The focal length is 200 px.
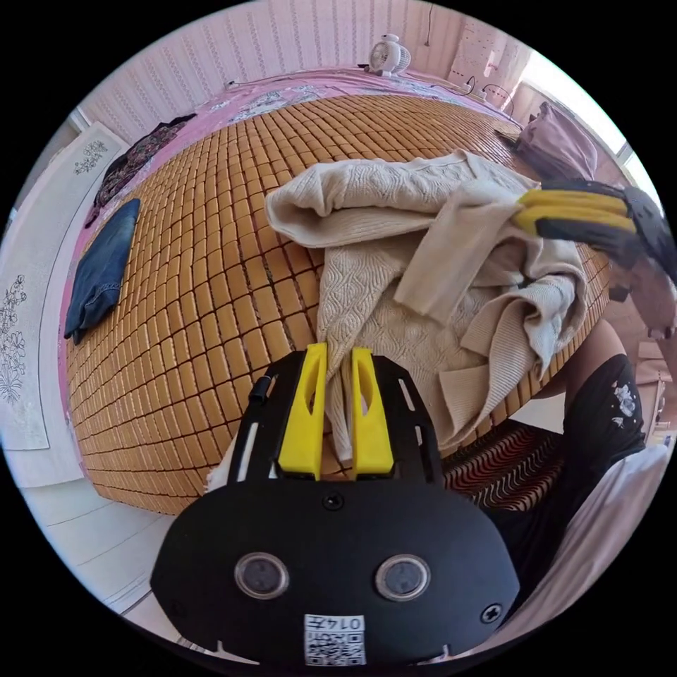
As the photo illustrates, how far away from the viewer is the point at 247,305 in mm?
203

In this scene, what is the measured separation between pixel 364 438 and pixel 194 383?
223mm

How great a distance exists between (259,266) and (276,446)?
206mm

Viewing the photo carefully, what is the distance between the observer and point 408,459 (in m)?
0.061

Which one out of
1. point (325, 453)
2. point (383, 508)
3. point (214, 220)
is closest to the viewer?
point (383, 508)

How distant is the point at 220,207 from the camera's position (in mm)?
230

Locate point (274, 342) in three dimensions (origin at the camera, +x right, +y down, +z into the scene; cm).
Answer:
(-7.0, -0.2, 19.7)

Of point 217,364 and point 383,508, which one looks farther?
point 217,364

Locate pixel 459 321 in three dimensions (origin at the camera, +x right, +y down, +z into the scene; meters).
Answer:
(0.114, -0.022, 0.172)

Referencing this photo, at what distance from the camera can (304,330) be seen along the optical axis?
0.200m

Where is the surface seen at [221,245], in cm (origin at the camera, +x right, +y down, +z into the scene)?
(-16.3, -13.2, 21.7)

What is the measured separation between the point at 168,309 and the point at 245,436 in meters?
0.257

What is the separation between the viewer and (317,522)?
1.56 inches

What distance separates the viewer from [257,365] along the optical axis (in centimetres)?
19.4

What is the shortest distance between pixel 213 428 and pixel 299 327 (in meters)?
0.156

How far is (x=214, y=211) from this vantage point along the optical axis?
23.0 centimetres

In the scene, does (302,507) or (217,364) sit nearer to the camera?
(302,507)

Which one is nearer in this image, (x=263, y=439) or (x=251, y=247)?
(x=263, y=439)

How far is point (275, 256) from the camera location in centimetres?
21.0

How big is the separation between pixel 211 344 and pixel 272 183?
0.255 m

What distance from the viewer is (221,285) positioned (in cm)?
20.6

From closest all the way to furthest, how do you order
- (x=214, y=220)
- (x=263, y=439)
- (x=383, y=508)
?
(x=383, y=508), (x=263, y=439), (x=214, y=220)
